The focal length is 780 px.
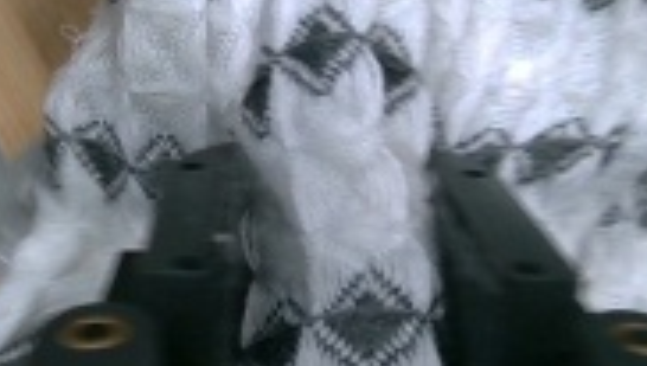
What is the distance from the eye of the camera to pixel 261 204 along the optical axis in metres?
0.09

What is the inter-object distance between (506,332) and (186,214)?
0.04m

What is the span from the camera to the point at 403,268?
8.3 centimetres

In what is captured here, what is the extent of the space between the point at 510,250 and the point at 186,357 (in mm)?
33

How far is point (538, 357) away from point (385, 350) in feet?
0.05

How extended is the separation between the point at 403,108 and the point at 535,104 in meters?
0.02

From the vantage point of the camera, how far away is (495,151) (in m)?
0.10

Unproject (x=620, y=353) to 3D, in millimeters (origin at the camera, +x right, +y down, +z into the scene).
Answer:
(25, 15, 68)

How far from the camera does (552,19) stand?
0.10 metres

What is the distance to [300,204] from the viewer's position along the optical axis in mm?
85

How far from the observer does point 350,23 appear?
94 millimetres

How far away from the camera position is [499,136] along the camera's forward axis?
9.8cm

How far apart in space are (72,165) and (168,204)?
1.9cm

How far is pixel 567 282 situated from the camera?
7.2cm

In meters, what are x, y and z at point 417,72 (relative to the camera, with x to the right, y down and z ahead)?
(0.011, -0.013, 0.095)

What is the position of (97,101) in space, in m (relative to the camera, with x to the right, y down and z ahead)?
(-0.029, -0.011, 0.098)

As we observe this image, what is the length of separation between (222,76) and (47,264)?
32mm

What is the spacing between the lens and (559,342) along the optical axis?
0.239 feet
